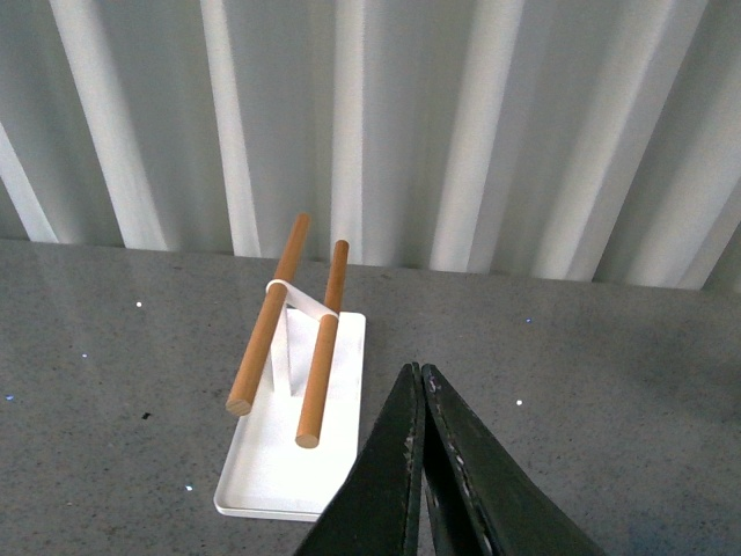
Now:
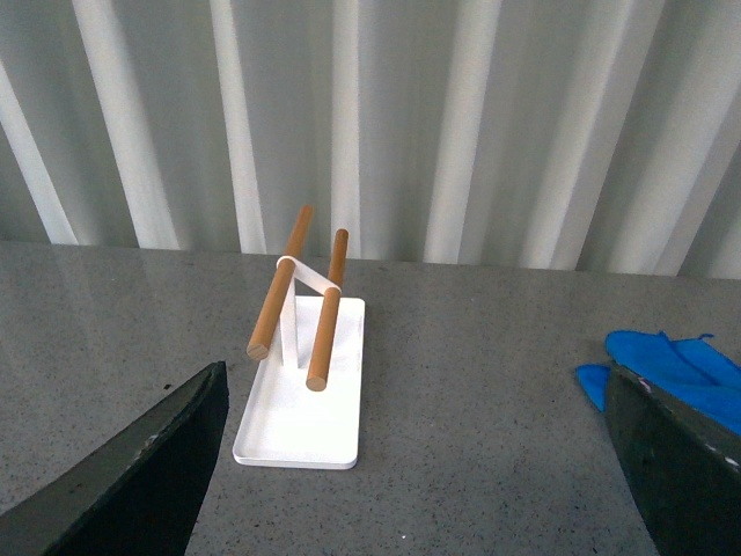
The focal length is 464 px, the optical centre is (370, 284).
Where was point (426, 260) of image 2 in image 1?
[433, 267]
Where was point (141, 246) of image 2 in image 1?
[127, 245]
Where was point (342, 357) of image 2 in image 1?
[339, 383]
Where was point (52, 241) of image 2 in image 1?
[31, 238]
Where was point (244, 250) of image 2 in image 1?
[237, 252]
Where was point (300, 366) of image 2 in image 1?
[293, 393]
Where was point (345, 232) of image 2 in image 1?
[345, 243]
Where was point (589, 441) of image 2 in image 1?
[611, 490]
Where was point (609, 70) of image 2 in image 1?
[645, 66]
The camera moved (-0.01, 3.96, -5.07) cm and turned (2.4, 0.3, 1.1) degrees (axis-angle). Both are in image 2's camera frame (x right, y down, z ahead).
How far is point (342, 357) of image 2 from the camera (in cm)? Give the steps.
Same point in image 1: (339, 383)
Lens distortion: small
Corrected for the turn = (339, 383) rotated by (-2.4, -0.3, -1.1) degrees = (338, 404)
Parallax in y = 404 − 357 = 47 px
Pixels from centre = 404 − 284 = 120 px
Depth = (focal length × move down − pixels from centre × move ahead) ÷ parallax = (464 × 3.96 − 120 × (-5.07)) ÷ 47 = (1837.44 − (-608.4)) ÷ 47 = 2445.84 ÷ 47 = 52.0 cm
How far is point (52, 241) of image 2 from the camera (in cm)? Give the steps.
Same point in image 1: (31, 238)
Lens distortion: small
Corrected for the turn = (31, 238) rotated by (-2.4, -0.3, -1.1) degrees = (28, 264)
Parallax in x = 28 − 52 = -24 px
Pixels from centre = 28 − 370 = -342 px
Depth = (focal length × move right − pixels from centre × move ahead) ÷ parallax = (464 × (-0.01) − (-342) × (-5.07)) ÷ (-24) = (-4.64 − 1733.94) ÷ (-24) = -1738.58 ÷ (-24) = 72.4 cm
